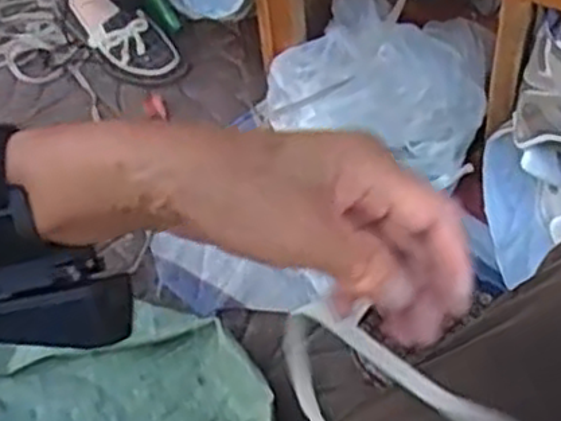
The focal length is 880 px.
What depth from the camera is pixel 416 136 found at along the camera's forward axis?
92.0cm

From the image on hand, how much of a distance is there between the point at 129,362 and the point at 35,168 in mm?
592

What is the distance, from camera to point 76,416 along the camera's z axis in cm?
87.9

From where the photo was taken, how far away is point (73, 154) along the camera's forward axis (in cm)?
34.0

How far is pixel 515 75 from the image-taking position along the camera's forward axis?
2.701ft

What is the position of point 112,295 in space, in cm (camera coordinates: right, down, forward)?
(-7.0, 3.5, 38.0)

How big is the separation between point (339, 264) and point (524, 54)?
53.7cm

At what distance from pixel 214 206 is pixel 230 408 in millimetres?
565

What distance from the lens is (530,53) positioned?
79.4 cm

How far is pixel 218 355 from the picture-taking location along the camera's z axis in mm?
893

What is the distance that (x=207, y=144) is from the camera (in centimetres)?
33.3

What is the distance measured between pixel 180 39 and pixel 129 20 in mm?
97

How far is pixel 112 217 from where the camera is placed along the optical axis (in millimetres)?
351

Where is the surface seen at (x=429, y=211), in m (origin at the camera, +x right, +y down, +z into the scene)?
(0.060, 0.000, 0.348)

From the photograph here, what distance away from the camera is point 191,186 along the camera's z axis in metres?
0.330

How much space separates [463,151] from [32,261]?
0.628m

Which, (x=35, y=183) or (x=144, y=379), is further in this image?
(x=144, y=379)

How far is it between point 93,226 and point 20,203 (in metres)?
0.029

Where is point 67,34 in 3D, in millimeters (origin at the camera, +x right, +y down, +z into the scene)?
(-280, -233, 1160)
